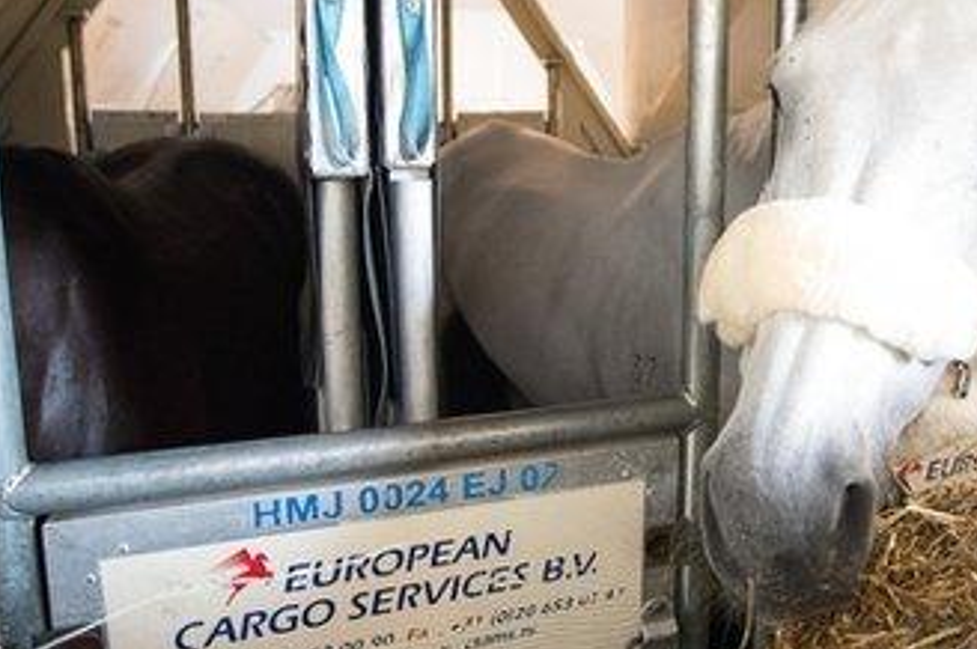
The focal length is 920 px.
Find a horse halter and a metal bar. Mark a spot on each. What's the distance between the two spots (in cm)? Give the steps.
Horse halter: at (886, 284), depth ≈ 94.8 cm
Metal bar: at (332, 454), depth ≈ 99.7 cm
Gap in the image plane ≈ 61.0 cm
Depth gap = 99.7 − 94.8 = 4.9 cm
Total distance = √(gap in the image plane² + depth gap²) = √(61.0² + 4.9²) = 61.2 cm
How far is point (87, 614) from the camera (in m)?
0.945
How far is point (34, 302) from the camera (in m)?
1.491
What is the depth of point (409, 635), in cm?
108.0
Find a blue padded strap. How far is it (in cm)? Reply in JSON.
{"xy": [332, 64], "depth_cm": 100.5}
